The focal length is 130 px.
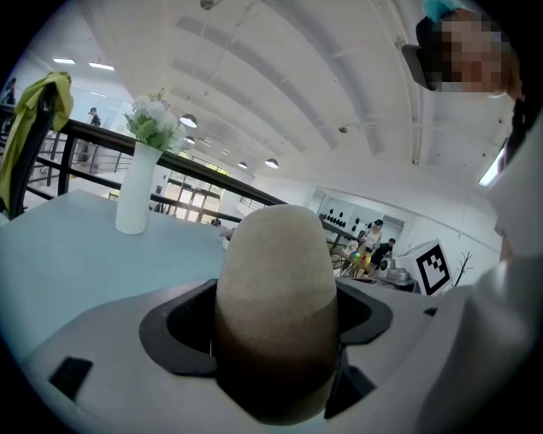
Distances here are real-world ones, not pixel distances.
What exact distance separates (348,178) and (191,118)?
473.0 cm

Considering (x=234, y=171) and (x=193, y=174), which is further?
(x=234, y=171)

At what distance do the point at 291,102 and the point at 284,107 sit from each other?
0.309m

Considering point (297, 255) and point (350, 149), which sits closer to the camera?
point (297, 255)

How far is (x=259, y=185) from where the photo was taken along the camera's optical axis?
6.592 meters

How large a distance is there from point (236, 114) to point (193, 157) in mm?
3136

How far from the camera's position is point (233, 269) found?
0.239ft

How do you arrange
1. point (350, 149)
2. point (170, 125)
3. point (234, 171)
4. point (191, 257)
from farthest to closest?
point (234, 171), point (350, 149), point (191, 257), point (170, 125)

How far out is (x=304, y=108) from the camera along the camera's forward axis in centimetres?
279.1

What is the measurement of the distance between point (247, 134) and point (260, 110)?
129.5 centimetres

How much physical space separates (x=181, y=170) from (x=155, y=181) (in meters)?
6.114

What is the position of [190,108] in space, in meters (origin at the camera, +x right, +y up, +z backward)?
(-2.886, 3.868, -3.269)

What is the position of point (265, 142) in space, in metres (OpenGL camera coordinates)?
(-0.251, 3.112, -4.880)

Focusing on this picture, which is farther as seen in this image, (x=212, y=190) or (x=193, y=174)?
(x=212, y=190)

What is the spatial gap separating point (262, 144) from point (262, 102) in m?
2.070

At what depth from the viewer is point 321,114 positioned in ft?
9.138

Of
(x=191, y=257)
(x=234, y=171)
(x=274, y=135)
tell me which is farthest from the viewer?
(x=234, y=171)

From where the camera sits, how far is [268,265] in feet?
0.226

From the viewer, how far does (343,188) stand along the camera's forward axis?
355.6 cm

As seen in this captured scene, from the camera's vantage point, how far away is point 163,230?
1.192ft

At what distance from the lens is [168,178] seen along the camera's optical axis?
4765mm

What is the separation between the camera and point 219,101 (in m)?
3.095

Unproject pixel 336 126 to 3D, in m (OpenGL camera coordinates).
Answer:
(1.799, 2.505, -2.899)
